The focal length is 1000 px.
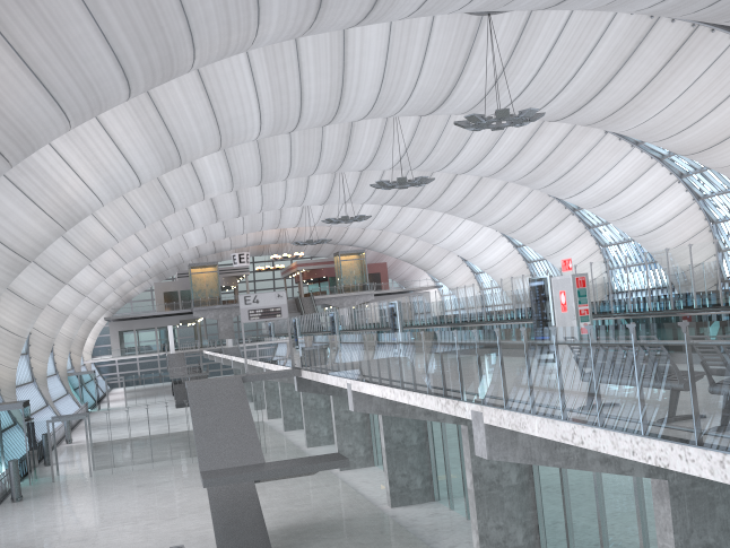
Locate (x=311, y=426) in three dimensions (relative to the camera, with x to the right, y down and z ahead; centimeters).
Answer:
(-282, 811, 5344)

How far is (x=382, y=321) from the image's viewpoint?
48.6 metres

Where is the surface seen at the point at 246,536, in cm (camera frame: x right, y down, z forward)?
(-328, 734, 2821)

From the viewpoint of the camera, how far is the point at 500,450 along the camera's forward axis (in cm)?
1393

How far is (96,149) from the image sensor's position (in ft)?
144

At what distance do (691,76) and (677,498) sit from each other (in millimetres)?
39017

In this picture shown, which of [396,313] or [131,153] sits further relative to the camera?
[131,153]

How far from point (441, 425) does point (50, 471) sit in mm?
25746

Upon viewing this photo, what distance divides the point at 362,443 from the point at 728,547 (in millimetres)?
30020

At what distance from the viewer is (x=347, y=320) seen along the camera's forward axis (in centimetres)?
5765

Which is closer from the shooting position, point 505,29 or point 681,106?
point 505,29

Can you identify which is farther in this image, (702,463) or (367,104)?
(367,104)

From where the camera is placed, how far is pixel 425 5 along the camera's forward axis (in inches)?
1329

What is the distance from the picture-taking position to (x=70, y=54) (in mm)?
27236

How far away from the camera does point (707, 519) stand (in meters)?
14.5

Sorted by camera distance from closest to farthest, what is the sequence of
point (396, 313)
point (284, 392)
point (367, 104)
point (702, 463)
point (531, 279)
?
point (702, 463) → point (531, 279) → point (396, 313) → point (367, 104) → point (284, 392)

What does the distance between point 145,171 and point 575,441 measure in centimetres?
3936

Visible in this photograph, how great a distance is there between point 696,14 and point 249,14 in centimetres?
1808

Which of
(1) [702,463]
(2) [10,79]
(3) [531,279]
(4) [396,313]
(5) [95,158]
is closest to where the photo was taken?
(1) [702,463]

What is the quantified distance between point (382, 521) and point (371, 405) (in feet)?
29.0

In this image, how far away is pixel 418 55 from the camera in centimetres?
4621

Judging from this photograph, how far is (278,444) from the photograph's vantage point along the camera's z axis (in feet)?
182

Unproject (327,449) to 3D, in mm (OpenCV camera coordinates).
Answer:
(-1933, 9059, 51899)
